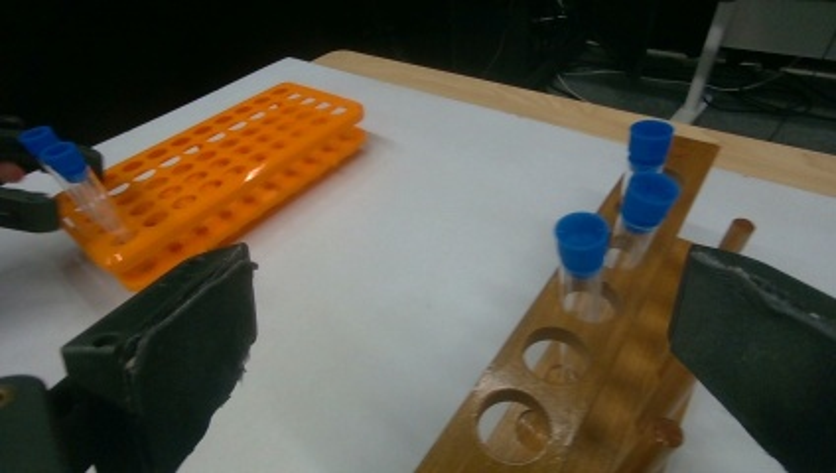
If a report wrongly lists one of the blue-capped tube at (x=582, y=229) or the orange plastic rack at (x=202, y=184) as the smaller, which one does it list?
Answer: the orange plastic rack
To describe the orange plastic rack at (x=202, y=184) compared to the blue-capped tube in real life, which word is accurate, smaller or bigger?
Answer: bigger
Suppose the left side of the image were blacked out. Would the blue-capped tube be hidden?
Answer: no
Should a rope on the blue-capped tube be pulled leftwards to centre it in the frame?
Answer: yes
